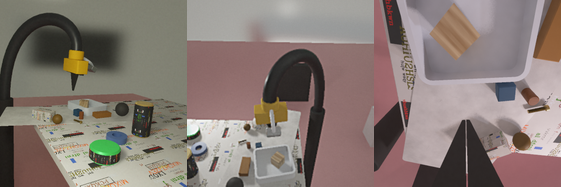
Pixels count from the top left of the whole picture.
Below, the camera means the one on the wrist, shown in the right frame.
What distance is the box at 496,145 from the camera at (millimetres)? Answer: Approximately 255 millimetres.
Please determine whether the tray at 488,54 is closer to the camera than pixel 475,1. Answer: Nope.
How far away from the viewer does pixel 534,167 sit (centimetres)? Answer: Approximately 198.7 centimetres.
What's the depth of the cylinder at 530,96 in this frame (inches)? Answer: Approximately 7.8 inches.
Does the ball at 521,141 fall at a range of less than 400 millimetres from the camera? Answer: Yep.
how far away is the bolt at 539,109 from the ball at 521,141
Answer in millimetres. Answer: Approximately 79 millimetres.
